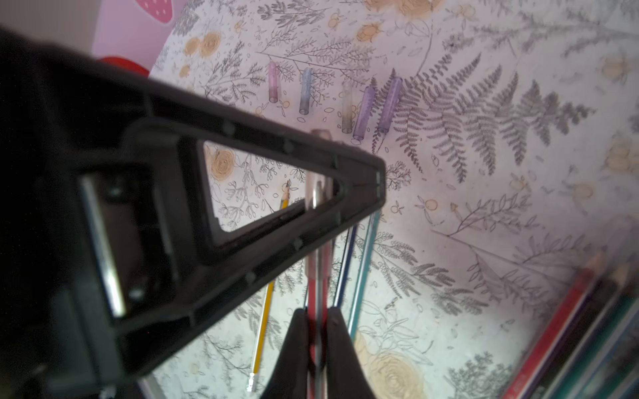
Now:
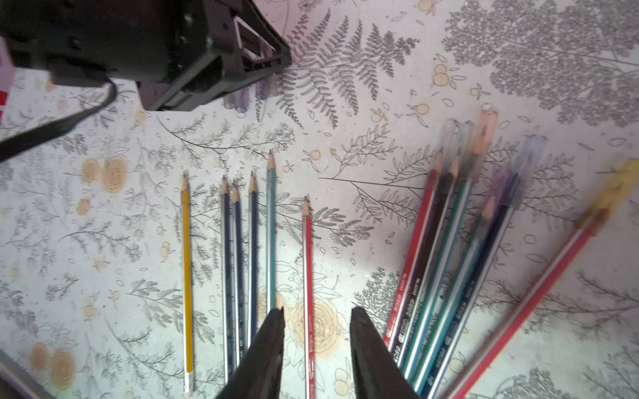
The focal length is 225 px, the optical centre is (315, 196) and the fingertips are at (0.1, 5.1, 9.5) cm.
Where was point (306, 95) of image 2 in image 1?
[433, 139]
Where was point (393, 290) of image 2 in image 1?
[501, 384]
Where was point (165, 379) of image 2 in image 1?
[230, 368]
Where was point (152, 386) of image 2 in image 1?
[217, 369]
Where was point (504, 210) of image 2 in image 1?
out of view
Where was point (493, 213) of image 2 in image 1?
out of view
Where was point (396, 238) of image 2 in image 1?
[515, 327]
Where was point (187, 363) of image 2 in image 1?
[255, 365]
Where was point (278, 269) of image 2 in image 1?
[364, 309]
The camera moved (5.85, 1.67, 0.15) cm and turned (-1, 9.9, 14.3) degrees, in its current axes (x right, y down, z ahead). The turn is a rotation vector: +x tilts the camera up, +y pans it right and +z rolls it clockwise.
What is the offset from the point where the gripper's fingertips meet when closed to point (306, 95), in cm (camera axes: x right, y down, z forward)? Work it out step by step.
Same point in image 1: (433, 139)
Lens distortion: small
With the camera's turn undone = (433, 139) rotated by (1, -9.9, -14.3) degrees = (371, 118)
Shift in x = 371 − 306 = 65 px
Pixels from centre = 371 − 315 = 56 px
Depth = (focal length × move right − pixels from centre × move ahead) / shift = (225 × 5.85 − 56 × 0.15) / 65 = (1316.25 − 8.4) / 65 = 1307.85 / 65 = 20.1 cm
Right of the camera ≈ -0.8 cm
Down from the camera ≈ -8.5 cm
Offset = (right, down, depth) − fingertips = (-0.8, -8.5, 20.1) − (0.1, 5.1, 9.5) = (-0.9, -13.6, 10.6) cm
Between the fingers? no
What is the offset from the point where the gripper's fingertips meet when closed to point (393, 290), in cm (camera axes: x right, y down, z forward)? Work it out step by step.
Same point in image 1: (501, 384)
Lens distortion: small
With the camera's turn undone = (501, 384) rotated by (1, -9.9, -14.3) degrees = (475, 315)
Shift in x = 475 − 393 = 82 px
Pixels from centre = 475 − 315 = 160 px
Depth = (focal length × move right − pixels from centre × move ahead) / shift = (225 × 5.85 − 160 × 0.15) / 82 = (1316.25 − 24) / 82 = 1292.25 / 82 = 15.8 cm
Right of the camera ≈ 5.6 cm
Down from the camera ≈ 6.2 cm
Offset = (right, down, depth) − fingertips = (5.6, 6.2, 15.8) − (0.1, 5.1, 9.5) = (5.5, 1.1, 6.3) cm
Between the fingers? no
